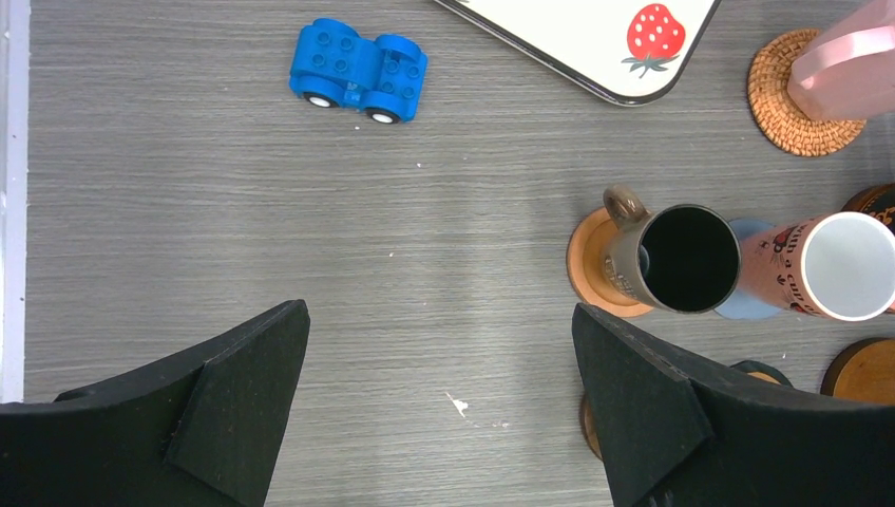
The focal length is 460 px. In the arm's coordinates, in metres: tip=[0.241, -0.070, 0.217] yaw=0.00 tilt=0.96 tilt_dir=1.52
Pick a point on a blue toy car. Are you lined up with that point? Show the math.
Blue toy car: pixel (356, 73)
Where the gripper would land if it went straight down: (422, 301)
Gap right in the picture ≈ -0.049 m
Gap up in the picture ≈ 0.160 m
Picture right, in the arm's axes = (cos(yaw), sin(yaw)) = (cos(0.00), sin(0.00)) = (1.000, 0.000)
Picture up, in the arm's axes = (-sin(yaw), cos(yaw)) = (0.000, 1.000)
Move = gap right × picture right + gap up × picture up = -0.049 × (1.000, 0.000) + 0.160 × (0.000, 1.000) = (-0.049, 0.160) m
Target = tip + move = (0.241, -0.070) + (-0.049, 0.160) = (0.192, 0.090) m
Length of the move = √((-0.049)² + 0.160²) = 0.167 m
Lined up (within 0.02 m)? 0.167 ≥ 0.02, so no
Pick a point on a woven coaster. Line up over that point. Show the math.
Woven coaster: pixel (810, 137)
Where the gripper would land if it went straight down: (422, 301)
Gap right in the picture ≈ 0.318 m
Gap up in the picture ≈ 0.134 m
Picture right, in the arm's axes = (cos(yaw), sin(yaw)) = (cos(0.00), sin(0.00)) = (1.000, 0.000)
Picture up, in the arm's axes = (-sin(yaw), cos(yaw)) = (0.000, 1.000)
Move = gap right × picture right + gap up × picture up = 0.318 × (1.000, 0.000) + 0.134 × (0.000, 1.000) = (0.318, 0.134) m
Target = tip + move = (0.241, -0.070) + (0.318, 0.134) = (0.559, 0.064) m
Length of the move = √(0.318² + 0.134²) = 0.345 m
Already lined up (within 0.02 m)? 0.345 ≥ 0.02, so no
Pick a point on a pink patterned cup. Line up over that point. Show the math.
Pink patterned cup: pixel (818, 263)
Where the gripper would land if it went straight down: (422, 301)
Gap right in the picture ≈ 0.260 m
Gap up in the picture ≈ 0.025 m
Picture right, in the arm's axes = (cos(yaw), sin(yaw)) = (cos(0.00), sin(0.00)) = (1.000, 0.000)
Picture up, in the arm's axes = (-sin(yaw), cos(yaw)) = (0.000, 1.000)
Move = gap right × picture right + gap up × picture up = 0.260 × (1.000, 0.000) + 0.025 × (0.000, 1.000) = (0.260, 0.025) m
Target = tip + move = (0.241, -0.070) + (0.260, 0.025) = (0.501, -0.045) m
Length of the move = √(0.260² + 0.025²) = 0.261 m
Already lined up (within 0.02 m)? 0.261 ≥ 0.02, so no
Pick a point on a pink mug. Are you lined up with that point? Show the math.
Pink mug: pixel (840, 89)
Where the gripper would land if it went straight down: (422, 301)
Gap right in the picture ≈ 0.293 m
Gap up in the picture ≈ 0.150 m
Picture right, in the arm's axes = (cos(yaw), sin(yaw)) = (cos(0.00), sin(0.00)) = (1.000, 0.000)
Picture up, in the arm's axes = (-sin(yaw), cos(yaw)) = (0.000, 1.000)
Move = gap right × picture right + gap up × picture up = 0.293 × (1.000, 0.000) + 0.150 × (0.000, 1.000) = (0.293, 0.150) m
Target = tip + move = (0.241, -0.070) + (0.293, 0.150) = (0.534, 0.080) m
Length of the move = √(0.293² + 0.150²) = 0.329 m
Lined up (within 0.02 m)? 0.329 ≥ 0.02, so no
